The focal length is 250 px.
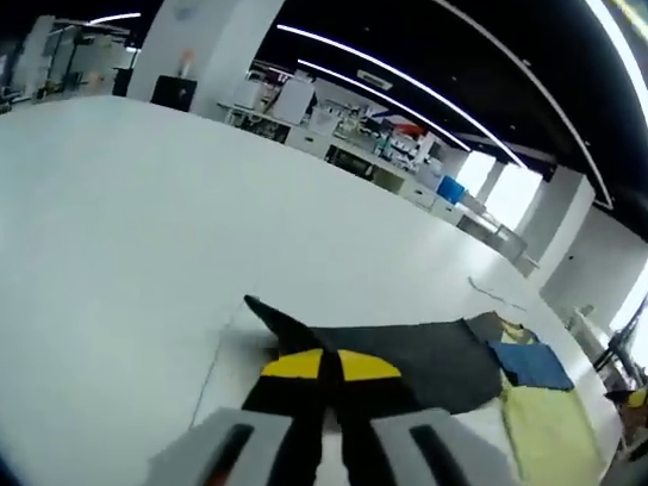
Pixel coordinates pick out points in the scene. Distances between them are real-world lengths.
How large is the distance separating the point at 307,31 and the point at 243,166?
4.79 m

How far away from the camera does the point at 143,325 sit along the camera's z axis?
0.14 meters

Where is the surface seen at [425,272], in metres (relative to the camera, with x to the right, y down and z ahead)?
(0.191, 0.054, 0.442)

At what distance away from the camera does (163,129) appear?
0.55 metres

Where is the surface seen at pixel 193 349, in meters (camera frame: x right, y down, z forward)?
(-0.091, 0.074, 0.147)

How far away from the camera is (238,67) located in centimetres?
215.5

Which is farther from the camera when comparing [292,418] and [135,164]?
[135,164]

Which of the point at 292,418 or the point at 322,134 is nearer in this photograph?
the point at 292,418

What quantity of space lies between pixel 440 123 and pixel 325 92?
3.26m

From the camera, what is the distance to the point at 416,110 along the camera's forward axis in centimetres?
576.3

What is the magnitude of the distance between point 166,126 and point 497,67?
389.4cm

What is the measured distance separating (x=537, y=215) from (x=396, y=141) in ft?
12.30

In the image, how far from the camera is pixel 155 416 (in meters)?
0.09

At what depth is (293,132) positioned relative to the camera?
2.06m

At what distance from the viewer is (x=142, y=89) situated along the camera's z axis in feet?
5.32

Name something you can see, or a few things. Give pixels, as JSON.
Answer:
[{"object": "white table", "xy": [91, 240]}]

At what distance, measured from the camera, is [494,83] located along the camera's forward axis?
2.64m

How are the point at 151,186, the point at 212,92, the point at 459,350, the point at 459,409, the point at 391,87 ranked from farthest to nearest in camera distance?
the point at 391,87 → the point at 212,92 → the point at 151,186 → the point at 459,350 → the point at 459,409
